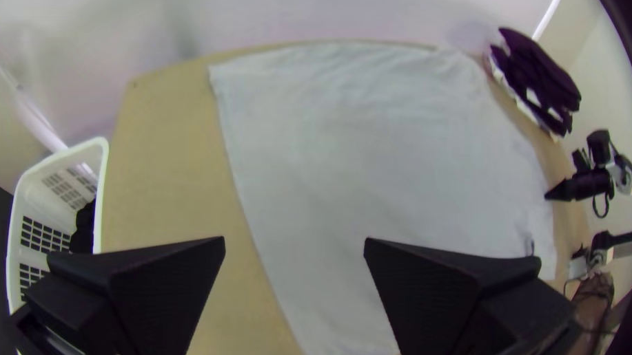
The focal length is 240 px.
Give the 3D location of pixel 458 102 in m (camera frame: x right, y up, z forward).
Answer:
(0.305, 0.158, 0.421)

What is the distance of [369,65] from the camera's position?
0.427 meters

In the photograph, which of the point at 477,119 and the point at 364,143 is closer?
the point at 364,143

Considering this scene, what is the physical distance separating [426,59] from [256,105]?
1.372 feet

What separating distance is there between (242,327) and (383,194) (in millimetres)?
242

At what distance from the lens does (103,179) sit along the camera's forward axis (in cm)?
27.2

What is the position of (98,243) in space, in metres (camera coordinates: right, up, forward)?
(-0.317, -0.097, 0.228)

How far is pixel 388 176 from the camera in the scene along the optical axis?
1.057 feet

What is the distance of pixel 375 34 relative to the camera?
0.549 meters

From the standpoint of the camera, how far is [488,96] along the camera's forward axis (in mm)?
459

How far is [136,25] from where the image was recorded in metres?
0.317

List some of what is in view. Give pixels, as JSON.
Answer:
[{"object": "white basket", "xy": [23, 220]}]

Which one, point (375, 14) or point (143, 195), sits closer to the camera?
point (143, 195)

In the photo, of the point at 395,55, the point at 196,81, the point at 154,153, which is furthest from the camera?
the point at 395,55

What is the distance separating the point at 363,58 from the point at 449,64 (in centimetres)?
25.4

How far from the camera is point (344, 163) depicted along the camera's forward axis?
0.323 metres

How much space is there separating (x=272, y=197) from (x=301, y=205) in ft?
0.122

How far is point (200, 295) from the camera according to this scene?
76mm
